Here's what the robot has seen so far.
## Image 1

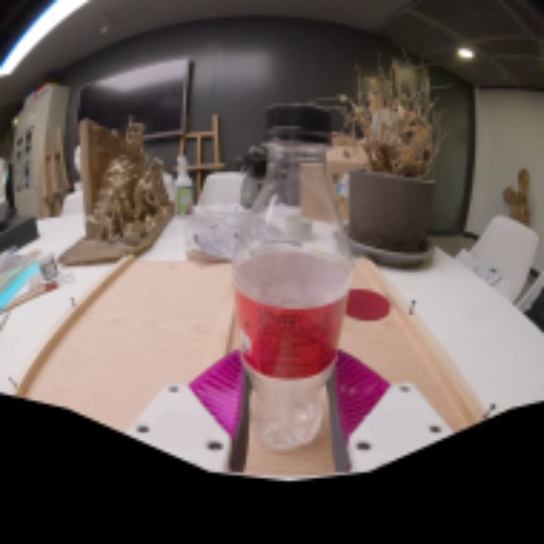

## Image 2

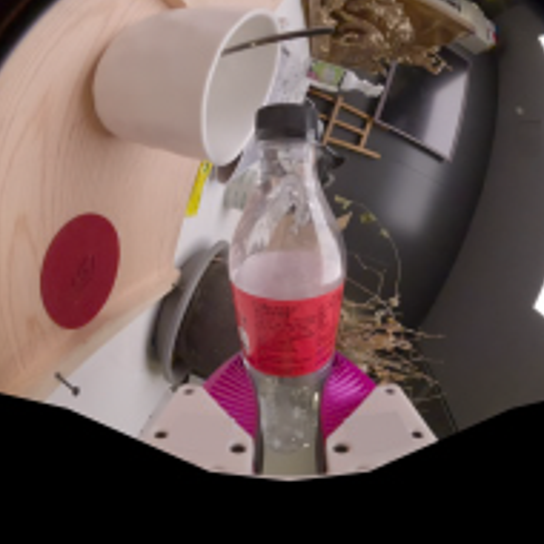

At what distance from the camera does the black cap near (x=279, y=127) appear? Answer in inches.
3.2 in

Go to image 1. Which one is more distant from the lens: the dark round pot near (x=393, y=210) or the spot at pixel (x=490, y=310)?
the dark round pot near (x=393, y=210)

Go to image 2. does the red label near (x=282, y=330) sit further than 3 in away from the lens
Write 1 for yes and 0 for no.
1

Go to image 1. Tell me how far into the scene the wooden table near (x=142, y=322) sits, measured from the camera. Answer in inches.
13.2 in

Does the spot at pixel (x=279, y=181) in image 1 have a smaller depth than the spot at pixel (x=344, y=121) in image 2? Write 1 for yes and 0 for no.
1

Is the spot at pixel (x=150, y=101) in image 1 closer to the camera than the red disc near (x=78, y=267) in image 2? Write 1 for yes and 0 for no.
0

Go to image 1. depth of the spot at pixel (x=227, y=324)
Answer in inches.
12.7 in

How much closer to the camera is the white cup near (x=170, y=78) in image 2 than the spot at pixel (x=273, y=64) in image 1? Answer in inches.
71.6 in

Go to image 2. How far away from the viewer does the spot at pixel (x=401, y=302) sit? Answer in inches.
100.9 in

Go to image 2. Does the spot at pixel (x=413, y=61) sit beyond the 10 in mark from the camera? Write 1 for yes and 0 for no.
1

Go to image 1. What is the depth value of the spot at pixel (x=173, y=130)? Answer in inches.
80.5 in

